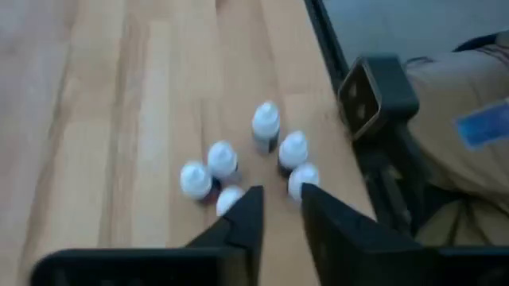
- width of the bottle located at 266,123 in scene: 17 mm
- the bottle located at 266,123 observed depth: 159 mm
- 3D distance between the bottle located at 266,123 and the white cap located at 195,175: 53 mm
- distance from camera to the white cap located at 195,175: 141 mm
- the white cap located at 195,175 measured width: 17 mm
